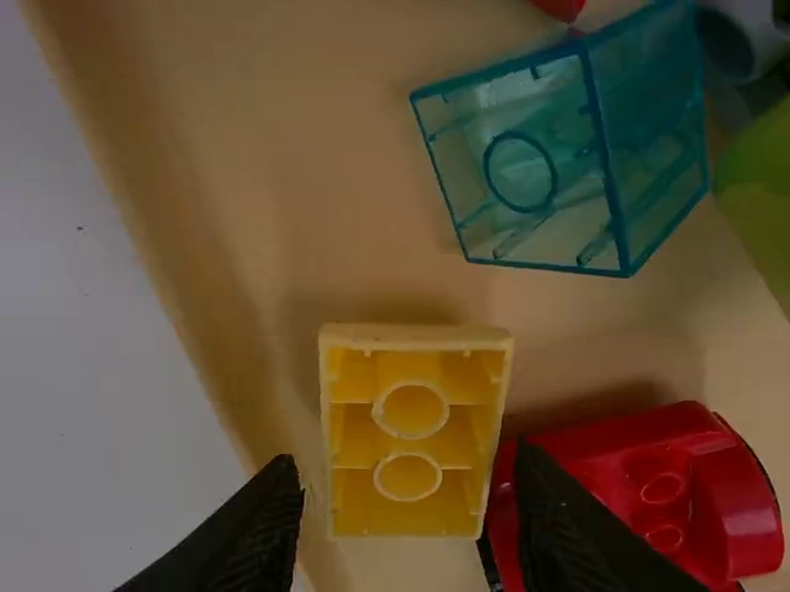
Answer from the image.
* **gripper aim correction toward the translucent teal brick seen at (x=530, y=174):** right by 0.7 inches, then up by 2.3 inches
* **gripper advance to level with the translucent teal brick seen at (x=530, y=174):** 0.2 inches
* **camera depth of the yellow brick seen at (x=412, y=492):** 3.6 inches
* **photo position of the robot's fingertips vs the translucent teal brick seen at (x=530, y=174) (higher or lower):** lower
